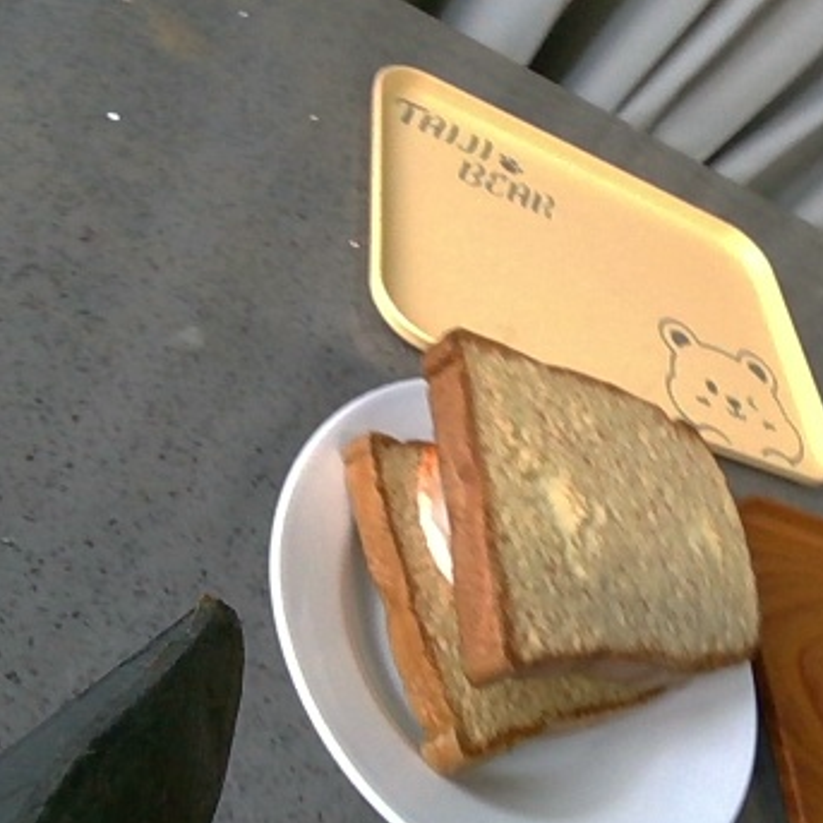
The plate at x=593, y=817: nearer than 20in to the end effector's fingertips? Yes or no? Yes.
